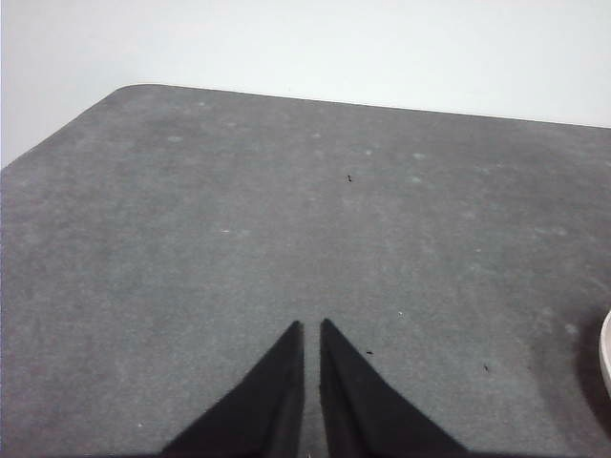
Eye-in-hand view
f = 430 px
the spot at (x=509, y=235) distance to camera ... 41.7 centimeters
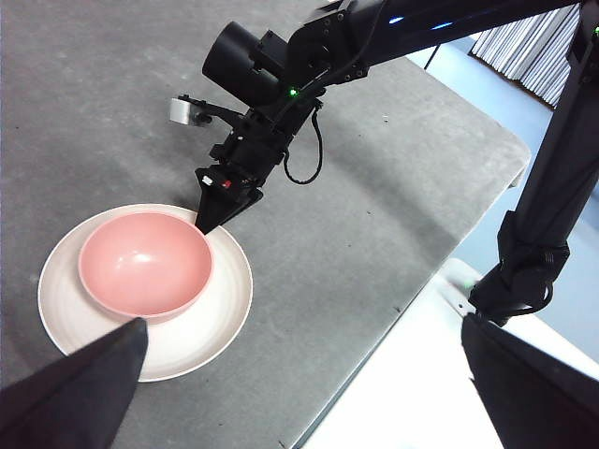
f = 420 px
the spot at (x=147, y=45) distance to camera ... 73.4 centimeters
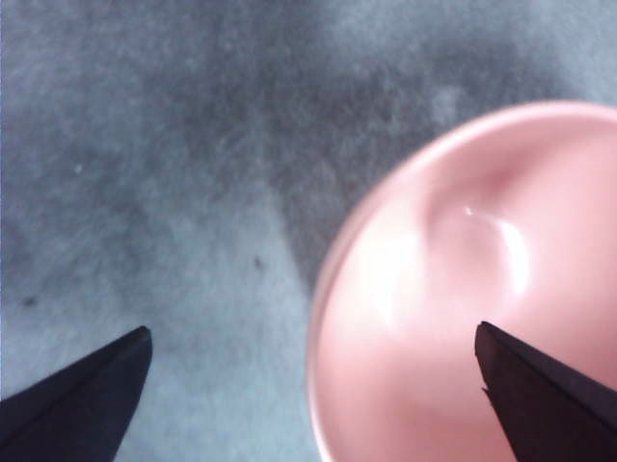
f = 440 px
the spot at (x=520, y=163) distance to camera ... 13.7 centimeters
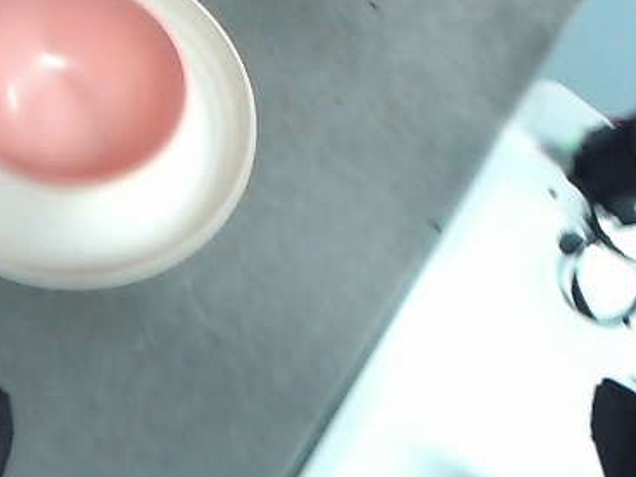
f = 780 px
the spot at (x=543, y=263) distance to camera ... 54.5 centimeters
